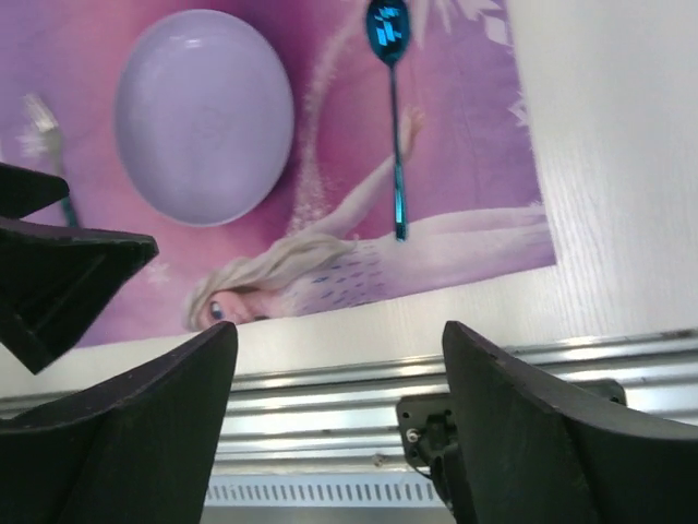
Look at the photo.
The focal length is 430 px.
Is the shiny blue spoon at <390, 21> sitting left or right of the fingertips?
(A) right (B) left
Answer: (A) right
How far ahead, along the approach direction, is the shiny blue spoon at <390, 21> from the gripper fingers?
(A) 30.1 cm (B) 17.8 cm
Answer: (A) 30.1 cm
